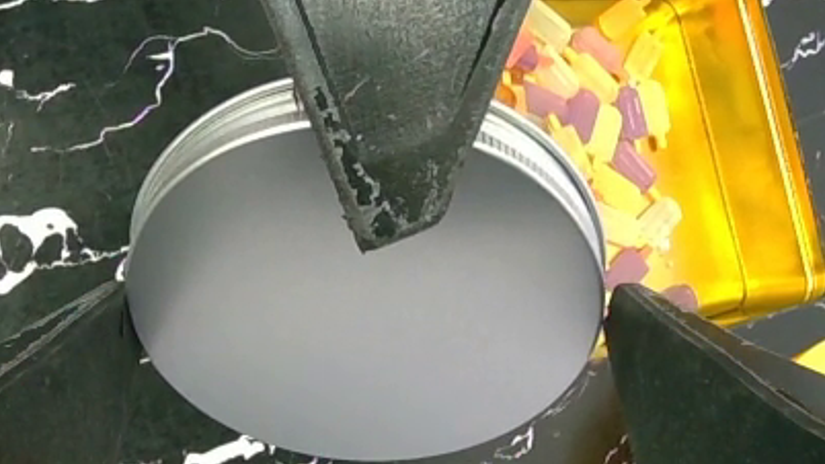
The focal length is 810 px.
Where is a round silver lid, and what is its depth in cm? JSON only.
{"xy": [333, 374], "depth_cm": 14.5}
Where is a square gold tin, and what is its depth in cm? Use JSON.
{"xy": [754, 138], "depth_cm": 39.4}
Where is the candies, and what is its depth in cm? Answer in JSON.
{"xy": [598, 109], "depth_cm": 38.9}
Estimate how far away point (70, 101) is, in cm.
29.9
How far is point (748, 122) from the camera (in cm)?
39.6
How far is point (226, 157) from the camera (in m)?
0.119
